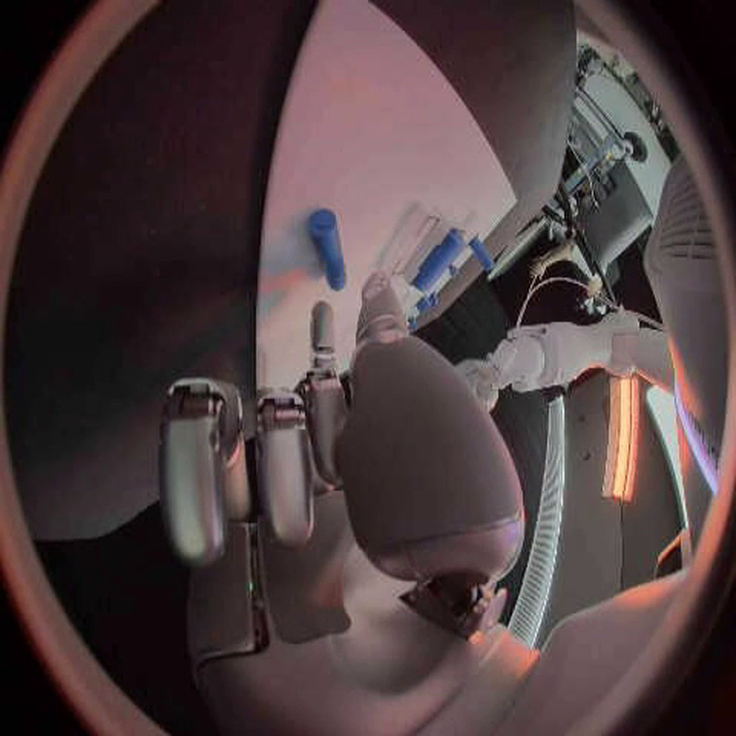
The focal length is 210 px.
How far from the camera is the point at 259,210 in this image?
7.4 centimetres

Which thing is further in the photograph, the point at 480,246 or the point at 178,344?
the point at 480,246

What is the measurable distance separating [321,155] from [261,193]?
0.092ft

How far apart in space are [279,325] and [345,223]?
78 millimetres

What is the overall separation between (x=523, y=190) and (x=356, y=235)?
12.95 inches

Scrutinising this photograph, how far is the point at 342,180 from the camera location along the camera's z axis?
0.084 m

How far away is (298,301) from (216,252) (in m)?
0.070

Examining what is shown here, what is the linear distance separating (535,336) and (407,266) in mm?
371

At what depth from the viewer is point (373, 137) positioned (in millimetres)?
72

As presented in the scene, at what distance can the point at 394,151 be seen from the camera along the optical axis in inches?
3.29

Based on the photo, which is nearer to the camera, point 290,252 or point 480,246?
point 290,252

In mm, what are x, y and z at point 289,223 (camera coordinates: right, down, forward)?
(-35, -55, 86)

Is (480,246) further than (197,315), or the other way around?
(480,246)

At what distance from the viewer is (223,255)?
7.7cm

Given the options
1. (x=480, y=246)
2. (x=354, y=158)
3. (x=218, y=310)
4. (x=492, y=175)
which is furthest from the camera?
(x=480, y=246)

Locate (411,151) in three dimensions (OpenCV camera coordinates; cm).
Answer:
(2.7, -9.6, 8.8)

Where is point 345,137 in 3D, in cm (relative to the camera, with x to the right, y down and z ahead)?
(-0.7, -7.7, 6.6)

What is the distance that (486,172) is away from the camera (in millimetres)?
138

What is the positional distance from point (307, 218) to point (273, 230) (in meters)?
0.018

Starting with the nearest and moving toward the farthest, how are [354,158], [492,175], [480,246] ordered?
1. [354,158]
2. [492,175]
3. [480,246]

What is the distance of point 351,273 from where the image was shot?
0.515ft

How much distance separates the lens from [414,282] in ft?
0.652

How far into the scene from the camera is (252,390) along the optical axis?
20.4 centimetres
